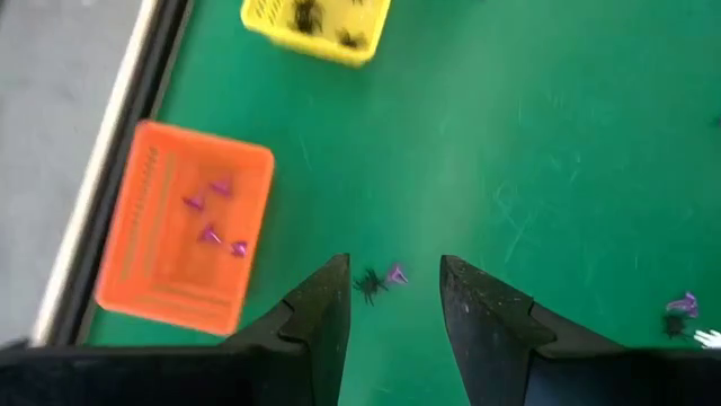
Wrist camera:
Prompt: Determine the left-right offset of the tiny black spider at pixel x=368, y=285 from the fingertips. Measure in centimetres.
Response: 0.6 to the left

Prompt: Distance, please: fingertips to the tiny purple hat at pixel x=395, y=274. Measure in centimetres.
Response: 24.4

Prompt: Up or down from the gripper's aim in the wrist cam: how far to the tiny black spider at pixel x=368, y=285 in centimetres?
Response: 13.4 down

Prompt: how far forward along the gripper's pointing direction is the tiny black spider at pixel x=368, y=285 relative to the finger tips
Measure in centimetres.
Response: 20.4

